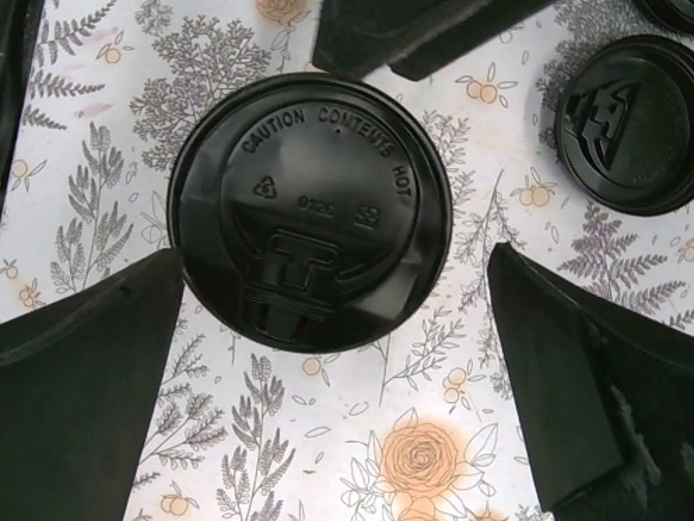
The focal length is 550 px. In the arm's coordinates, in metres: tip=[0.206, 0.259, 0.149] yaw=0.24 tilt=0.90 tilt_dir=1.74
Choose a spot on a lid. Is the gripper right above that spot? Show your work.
Lid: at (309, 210)
Where the gripper would land: (331, 256)
Offset right in the picture ~ -0.007 m
Offset up in the picture ~ 0.014 m
Picture right, in the arm's axes = (cos(yaw), sin(yaw)) = (cos(0.24), sin(0.24)) = (0.971, 0.238)
Picture up, in the arm's axes = (-sin(yaw), cos(yaw)) = (-0.238, 0.971)
Move = offset right * picture right + offset up * picture up = -0.007 * (0.971, 0.238) + 0.014 * (-0.238, 0.971) = (-0.010, 0.012) m
Target = tip + move = (0.206, 0.259) + (-0.010, 0.012) = (0.196, 0.271) m
Distance to move = sqrt((-0.010)**2 + 0.012**2) = 0.016 m
Lined up (within 0.02 m)? 0.016 < 0.02, so yes
